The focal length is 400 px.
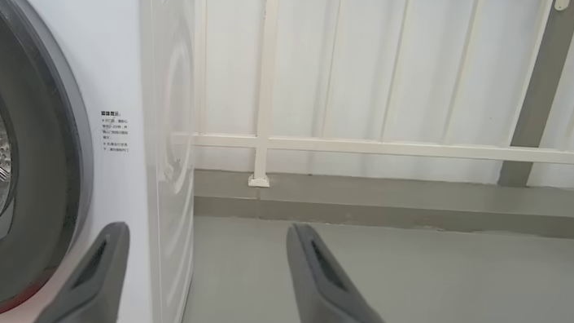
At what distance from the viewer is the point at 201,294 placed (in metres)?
0.949

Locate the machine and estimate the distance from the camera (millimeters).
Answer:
(131, 23), 409 millimeters

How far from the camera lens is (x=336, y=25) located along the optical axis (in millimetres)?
1411

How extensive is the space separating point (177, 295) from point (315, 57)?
3.359 feet

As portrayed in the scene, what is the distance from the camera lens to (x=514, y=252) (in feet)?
4.419

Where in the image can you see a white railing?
(407, 146)

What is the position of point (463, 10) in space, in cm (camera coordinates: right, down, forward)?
(54.6, -47.6, 146.2)

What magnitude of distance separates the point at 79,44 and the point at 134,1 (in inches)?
3.03

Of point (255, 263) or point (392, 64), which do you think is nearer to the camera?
point (255, 263)

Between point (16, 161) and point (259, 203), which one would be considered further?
point (259, 203)

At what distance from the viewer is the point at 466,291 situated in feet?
3.658

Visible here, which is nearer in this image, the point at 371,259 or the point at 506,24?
the point at 371,259

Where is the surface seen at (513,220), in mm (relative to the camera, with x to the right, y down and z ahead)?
(719, 198, 1456)

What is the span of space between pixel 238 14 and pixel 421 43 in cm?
61.8

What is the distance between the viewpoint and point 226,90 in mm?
1491

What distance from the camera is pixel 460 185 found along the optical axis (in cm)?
167.3

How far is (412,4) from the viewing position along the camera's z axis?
54.70 inches

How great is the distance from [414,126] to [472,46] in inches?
11.65

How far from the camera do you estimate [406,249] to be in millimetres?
1293
